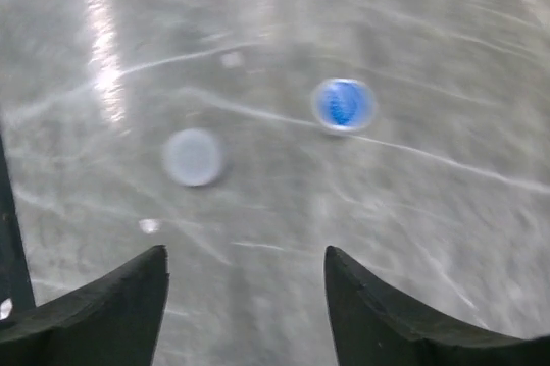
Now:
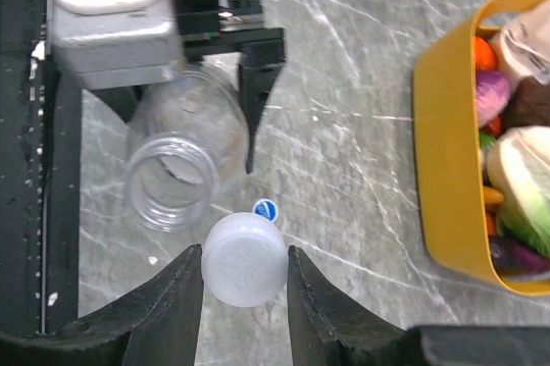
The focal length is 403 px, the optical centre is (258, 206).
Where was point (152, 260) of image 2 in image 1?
[147, 226]
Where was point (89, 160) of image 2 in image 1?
[3, 63]
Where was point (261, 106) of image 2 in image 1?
out of view
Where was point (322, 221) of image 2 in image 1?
[456, 109]
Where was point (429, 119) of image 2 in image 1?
out of view
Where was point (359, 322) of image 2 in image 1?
on the gripper
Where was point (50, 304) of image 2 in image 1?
[3, 317]
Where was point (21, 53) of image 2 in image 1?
out of view
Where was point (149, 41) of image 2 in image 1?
out of view
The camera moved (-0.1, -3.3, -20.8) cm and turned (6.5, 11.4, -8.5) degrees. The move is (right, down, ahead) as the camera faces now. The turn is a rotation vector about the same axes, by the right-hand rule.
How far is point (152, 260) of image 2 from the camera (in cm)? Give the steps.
Match in image 1: (147, 226)
Lens distortion: small
Corrected for the turn = (147, 226) rotated by (-6.5, -11.4, 8.5) degrees = (47, 251)
Shift in x = 47 - 152 = -105 px
Pixels from centre = 47 - 258 = -211 px
Depth = (focal length * move right - pixels from centre * move ahead) / shift = (403 * (-0.1) - (-211) * (-20.8)) / (-105) = (-40.3 - 4388.8) / (-105) = -4429.1 / (-105) = 42.2 cm
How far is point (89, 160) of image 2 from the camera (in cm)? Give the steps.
Match in image 1: (3, 63)
Lens distortion: small
Corrected for the turn = (3, 63) rotated by (-6.5, -11.4, 8.5) degrees = (-87, 49)
Shift in x = -87 - 89 = -176 px
Pixels from centre = -87 - 258 = -345 px
Depth = (focal length * move right - pixels from centre * move ahead) / shift = (403 * (-0.1) - (-345) * (-20.8)) / (-176) = (-40.3 - 7176) / (-176) = -7216.3 / (-176) = 41.0 cm
